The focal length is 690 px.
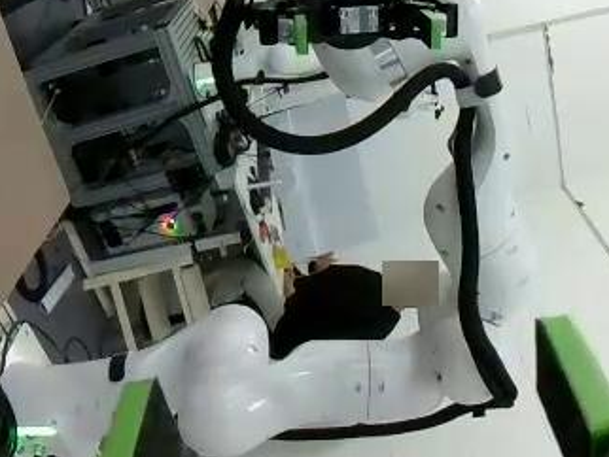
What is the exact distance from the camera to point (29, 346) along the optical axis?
3.329 ft

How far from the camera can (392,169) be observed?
152.95 inches

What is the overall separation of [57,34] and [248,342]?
243.6cm

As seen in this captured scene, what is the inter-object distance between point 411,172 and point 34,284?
7.366ft

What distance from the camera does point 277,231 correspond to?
2.600m

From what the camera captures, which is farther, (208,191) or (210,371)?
(208,191)

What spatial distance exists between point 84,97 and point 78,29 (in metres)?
0.319

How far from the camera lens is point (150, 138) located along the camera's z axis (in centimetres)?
274.8

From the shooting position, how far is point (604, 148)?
3960 mm

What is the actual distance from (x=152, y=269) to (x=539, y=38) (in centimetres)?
251.3

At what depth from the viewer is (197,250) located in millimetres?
2636

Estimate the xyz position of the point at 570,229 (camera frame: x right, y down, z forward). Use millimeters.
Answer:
(1528, 23, 3765)

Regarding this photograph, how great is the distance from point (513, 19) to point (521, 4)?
0.321 feet

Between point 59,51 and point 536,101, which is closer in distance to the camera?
point 59,51

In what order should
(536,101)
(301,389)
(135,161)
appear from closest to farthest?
(301,389)
(135,161)
(536,101)

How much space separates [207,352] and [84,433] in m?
0.235

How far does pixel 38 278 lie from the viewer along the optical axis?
247.0 cm

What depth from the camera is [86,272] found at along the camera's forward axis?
9.002 feet

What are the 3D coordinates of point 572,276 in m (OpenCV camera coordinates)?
(1.400, 0.271, 3.426)

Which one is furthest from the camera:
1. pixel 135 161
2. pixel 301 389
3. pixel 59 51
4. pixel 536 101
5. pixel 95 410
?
pixel 536 101

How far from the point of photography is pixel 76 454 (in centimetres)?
93.3

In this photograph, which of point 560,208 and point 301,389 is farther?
point 560,208

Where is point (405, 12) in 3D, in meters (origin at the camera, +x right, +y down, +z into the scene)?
(0.079, -0.168, 0.512)
